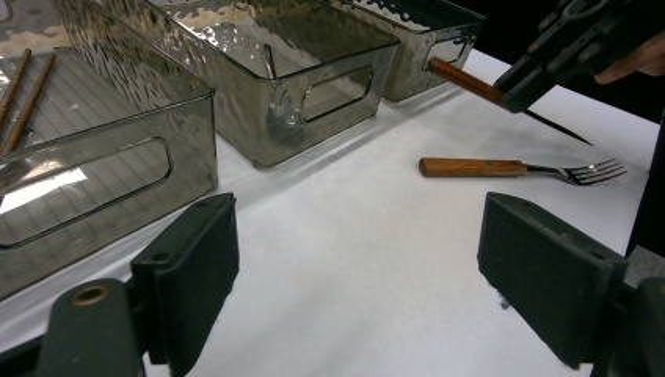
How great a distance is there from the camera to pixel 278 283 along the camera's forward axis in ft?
0.65

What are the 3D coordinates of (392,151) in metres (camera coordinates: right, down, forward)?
(0.055, -0.034, 0.311)

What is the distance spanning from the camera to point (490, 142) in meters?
0.35

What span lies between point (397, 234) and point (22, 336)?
210 mm

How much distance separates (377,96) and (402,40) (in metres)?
0.06

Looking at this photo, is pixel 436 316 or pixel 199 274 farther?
pixel 436 316

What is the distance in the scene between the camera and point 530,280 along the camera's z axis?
0.257ft

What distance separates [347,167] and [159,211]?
0.475 feet

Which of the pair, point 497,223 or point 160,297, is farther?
point 497,223

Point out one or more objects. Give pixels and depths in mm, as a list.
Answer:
- dark blade (559, 128): 397 mm
- fork (504, 167): 300 mm

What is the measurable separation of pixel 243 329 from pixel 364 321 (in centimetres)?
6.6

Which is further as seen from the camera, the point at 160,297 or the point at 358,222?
the point at 358,222

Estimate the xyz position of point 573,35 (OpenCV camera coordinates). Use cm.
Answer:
(19.3, -12.3, 27.0)

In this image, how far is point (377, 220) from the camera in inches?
9.72

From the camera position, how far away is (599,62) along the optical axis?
0.796 ft

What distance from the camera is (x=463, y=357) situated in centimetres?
18.5

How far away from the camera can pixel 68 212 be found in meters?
0.20

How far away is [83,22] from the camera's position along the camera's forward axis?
11.18 inches
